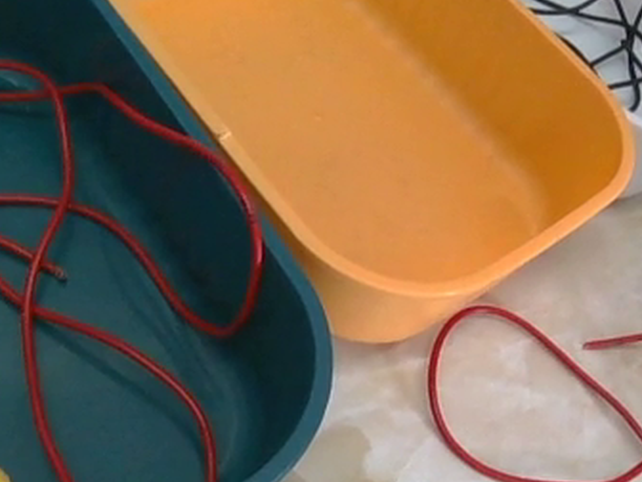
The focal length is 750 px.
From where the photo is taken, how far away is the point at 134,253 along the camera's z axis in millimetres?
289

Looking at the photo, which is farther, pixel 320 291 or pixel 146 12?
pixel 146 12

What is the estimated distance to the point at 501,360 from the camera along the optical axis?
1.005ft

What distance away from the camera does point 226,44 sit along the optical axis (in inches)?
14.38

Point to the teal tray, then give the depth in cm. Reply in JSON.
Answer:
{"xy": [302, 347], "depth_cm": 22.6}

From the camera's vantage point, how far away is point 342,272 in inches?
9.22

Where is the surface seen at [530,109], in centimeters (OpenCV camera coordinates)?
(9.7, -6.0, 34.0)

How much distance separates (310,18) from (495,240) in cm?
15.3

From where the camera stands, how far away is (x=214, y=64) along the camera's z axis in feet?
1.17

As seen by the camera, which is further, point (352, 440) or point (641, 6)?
point (641, 6)

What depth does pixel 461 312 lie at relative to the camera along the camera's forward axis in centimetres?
31.3

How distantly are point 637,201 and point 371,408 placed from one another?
7.62 inches

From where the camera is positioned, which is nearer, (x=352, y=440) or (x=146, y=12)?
(x=352, y=440)

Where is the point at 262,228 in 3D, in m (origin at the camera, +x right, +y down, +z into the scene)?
(-0.018, -0.004, 0.236)

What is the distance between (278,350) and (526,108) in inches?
6.89

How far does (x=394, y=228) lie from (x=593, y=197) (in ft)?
0.29

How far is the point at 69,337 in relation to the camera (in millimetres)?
267

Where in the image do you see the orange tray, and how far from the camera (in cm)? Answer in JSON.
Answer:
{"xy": [363, 4], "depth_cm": 39.7}

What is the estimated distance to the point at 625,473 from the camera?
29.0 cm
